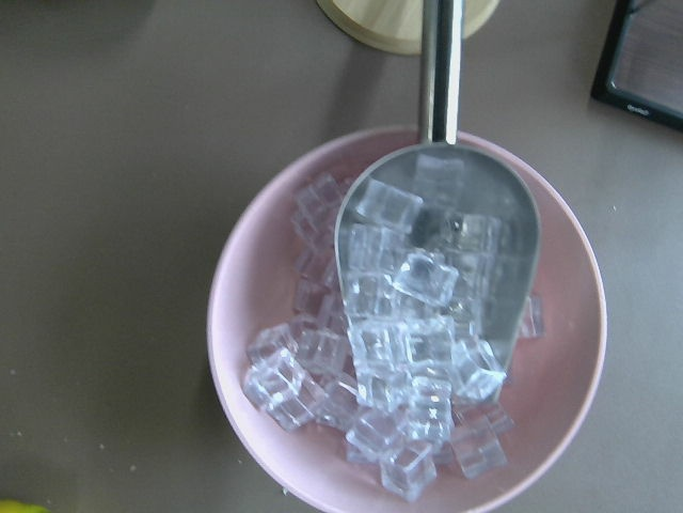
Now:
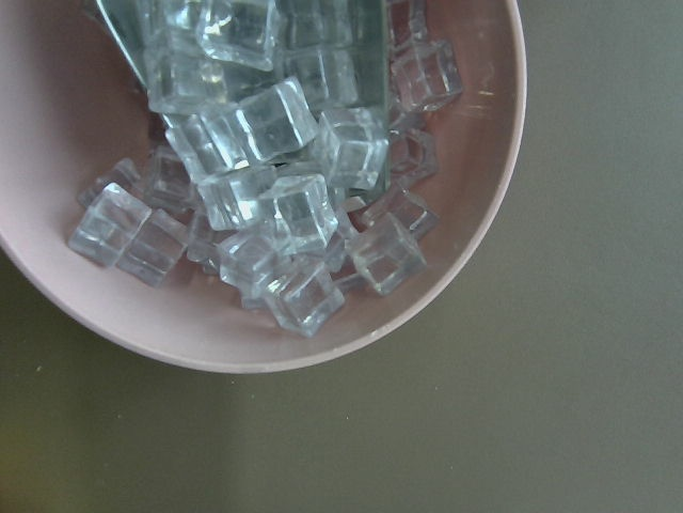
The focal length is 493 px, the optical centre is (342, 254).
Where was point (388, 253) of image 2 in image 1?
[478, 447]
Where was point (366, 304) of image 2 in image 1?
[452, 482]
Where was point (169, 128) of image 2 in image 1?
[349, 326]
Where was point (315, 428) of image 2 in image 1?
out of view
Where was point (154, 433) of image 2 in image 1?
out of view
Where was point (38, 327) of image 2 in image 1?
[146, 431]
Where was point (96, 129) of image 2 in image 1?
[265, 294]
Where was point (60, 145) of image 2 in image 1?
[246, 307]
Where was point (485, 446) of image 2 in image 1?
out of view
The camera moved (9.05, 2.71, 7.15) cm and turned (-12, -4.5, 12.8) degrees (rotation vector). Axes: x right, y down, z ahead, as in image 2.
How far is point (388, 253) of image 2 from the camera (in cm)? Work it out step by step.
Match in image 1: (478, 447)
Lens distortion: small
Corrected for the turn = (478, 447) rotated by (12, 4.5, -12.8) degrees = (540, 302)
Shift in x = 540 - 388 = 152 px
Pixels from centre = 540 - 342 = 198 px
Depth = (focal length * move right - pixels from centre * move ahead) / shift = (493 * 9.05 - 198 * 7.15) / 152 = (4461.65 - 1415.7) / 152 = 3045.95 / 152 = 20.0 cm
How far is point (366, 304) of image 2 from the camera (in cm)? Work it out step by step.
Match in image 1: (452, 482)
Lens distortion: small
Corrected for the turn = (452, 482) rotated by (12, 4.5, -12.8) degrees = (520, 339)
Shift in x = 520 - 366 = 154 px
Pixels from centre = 520 - 342 = 178 px
Depth = (focal length * move right - pixels from centre * move ahead) / shift = (493 * 9.05 - 178 * 7.15) / 154 = (4461.65 - 1272.7) / 154 = 3188.95 / 154 = 20.7 cm
